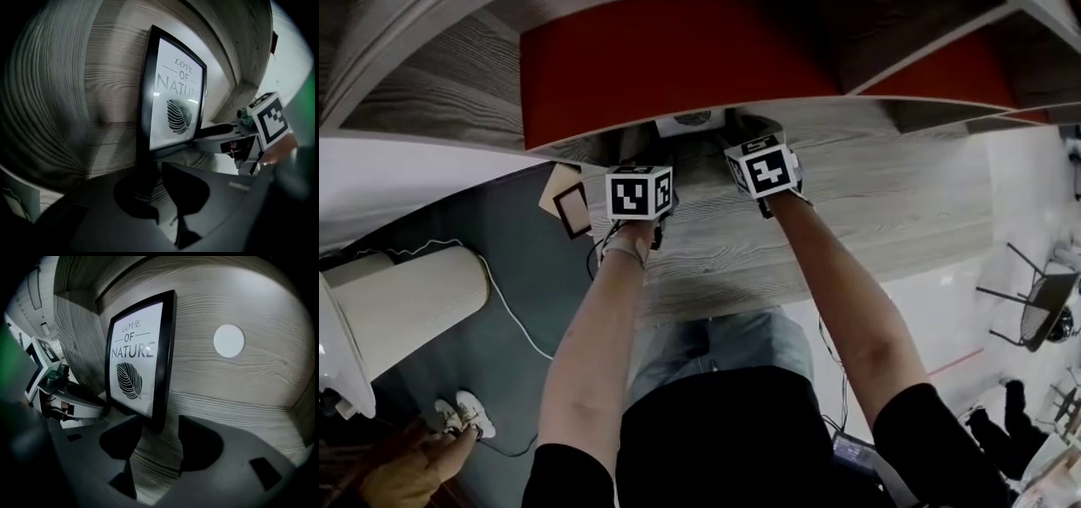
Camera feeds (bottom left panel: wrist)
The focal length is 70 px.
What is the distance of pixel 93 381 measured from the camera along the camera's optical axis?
0.610 feet

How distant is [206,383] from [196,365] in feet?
0.14

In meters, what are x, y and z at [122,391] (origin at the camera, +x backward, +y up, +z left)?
(-0.137, -0.023, 0.072)

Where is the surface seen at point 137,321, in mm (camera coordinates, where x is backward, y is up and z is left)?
(-111, 105, 38)

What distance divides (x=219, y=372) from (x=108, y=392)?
0.23 metres

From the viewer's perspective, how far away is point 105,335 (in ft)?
0.60

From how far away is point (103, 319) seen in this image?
152 millimetres

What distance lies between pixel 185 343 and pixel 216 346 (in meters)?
0.05

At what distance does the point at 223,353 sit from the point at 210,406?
0.11 meters

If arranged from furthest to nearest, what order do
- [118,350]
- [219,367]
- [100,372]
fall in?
[100,372] → [118,350] → [219,367]

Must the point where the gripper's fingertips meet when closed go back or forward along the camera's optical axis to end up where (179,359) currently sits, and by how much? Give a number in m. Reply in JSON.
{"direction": "forward", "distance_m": 0.028}

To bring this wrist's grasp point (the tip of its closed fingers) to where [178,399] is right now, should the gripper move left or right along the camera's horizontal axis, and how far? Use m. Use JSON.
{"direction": "right", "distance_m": 0.051}

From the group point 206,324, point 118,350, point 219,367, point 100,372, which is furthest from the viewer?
point 100,372

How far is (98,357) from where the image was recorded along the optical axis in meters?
0.19

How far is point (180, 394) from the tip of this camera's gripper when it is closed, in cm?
8.0

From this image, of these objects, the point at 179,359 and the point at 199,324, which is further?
the point at 179,359

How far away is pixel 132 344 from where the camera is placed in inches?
4.27

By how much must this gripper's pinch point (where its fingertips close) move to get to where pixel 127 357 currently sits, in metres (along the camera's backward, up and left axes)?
(-0.010, 0.091, 0.046)

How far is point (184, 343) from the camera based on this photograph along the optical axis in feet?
0.38

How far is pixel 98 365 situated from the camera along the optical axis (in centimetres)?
19.3

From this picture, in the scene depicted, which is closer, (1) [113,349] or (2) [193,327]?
(2) [193,327]

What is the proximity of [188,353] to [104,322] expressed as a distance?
249 millimetres

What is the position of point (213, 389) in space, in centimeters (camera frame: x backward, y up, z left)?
(-13.1, -1.9, -11.1)

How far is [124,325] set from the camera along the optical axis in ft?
0.37

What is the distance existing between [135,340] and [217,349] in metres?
0.13

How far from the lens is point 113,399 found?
153mm

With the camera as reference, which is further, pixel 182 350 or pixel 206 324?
pixel 182 350
